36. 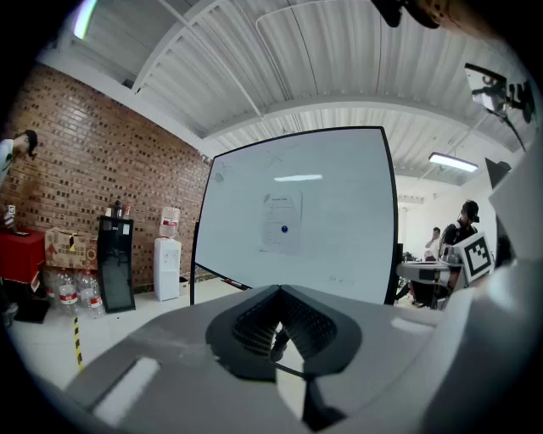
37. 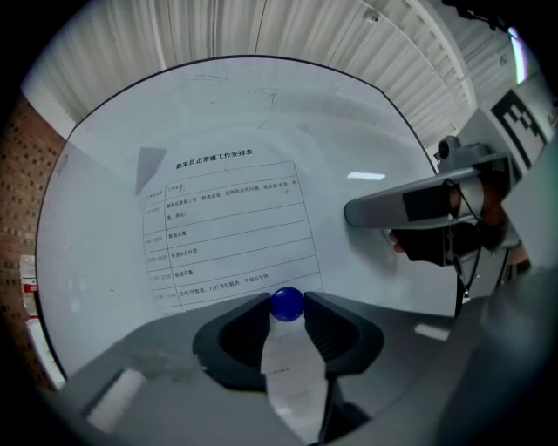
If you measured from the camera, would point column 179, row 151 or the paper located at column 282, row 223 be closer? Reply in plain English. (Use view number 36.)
Pretty sure it's the paper located at column 282, row 223.
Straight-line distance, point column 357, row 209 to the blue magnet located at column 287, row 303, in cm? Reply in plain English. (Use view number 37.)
About 10.1 centimetres, straight-line.
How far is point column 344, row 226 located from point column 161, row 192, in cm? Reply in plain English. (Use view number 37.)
Looks like 18.0 centimetres.
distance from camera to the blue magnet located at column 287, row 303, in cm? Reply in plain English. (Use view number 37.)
Around 9.6 centimetres.
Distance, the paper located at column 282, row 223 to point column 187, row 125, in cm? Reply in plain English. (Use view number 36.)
I'd say 228.8 centimetres.
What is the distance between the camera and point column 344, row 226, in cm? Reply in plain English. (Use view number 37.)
It's 12.3 centimetres away.
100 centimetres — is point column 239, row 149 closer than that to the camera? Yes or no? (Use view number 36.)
yes
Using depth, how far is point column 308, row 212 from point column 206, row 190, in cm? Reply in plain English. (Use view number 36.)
They're about 77.1 centimetres apart.
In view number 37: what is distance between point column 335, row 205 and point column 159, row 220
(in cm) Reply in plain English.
Just about 16.5 centimetres.
